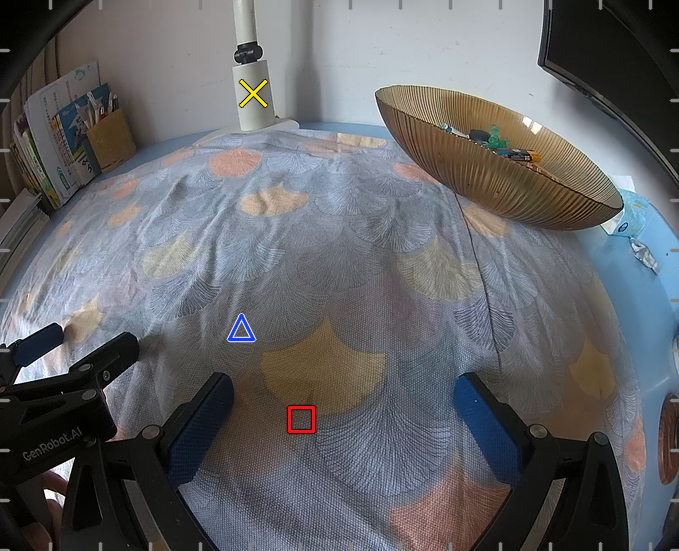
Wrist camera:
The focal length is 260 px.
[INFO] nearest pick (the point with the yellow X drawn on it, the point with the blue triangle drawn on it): the point with the blue triangle drawn on it
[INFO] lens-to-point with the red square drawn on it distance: 14 cm
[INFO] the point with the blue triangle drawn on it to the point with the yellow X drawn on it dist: 35 cm
